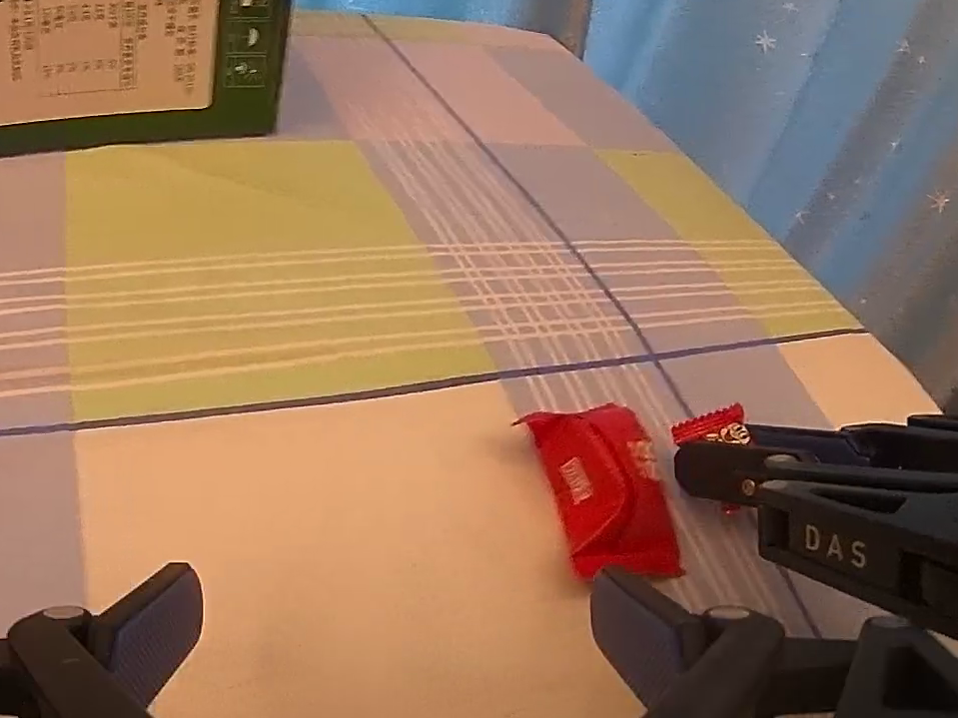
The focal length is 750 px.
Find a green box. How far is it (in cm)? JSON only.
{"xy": [81, 8], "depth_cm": 27.7}
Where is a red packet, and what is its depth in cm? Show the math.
Position in the image: (597, 458)
Opposite edges: (558, 511), (658, 474)
Size in pixels = √((658 - 558)² + (511 - 474)²) = 107 px
True size ≈ 3.3 cm
Depth = focal length · true size / size in pixels = 750 · 3.3 / 107 = 23.1 cm
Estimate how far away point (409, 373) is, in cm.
26.0
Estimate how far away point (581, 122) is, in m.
0.451
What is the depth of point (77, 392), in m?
0.226
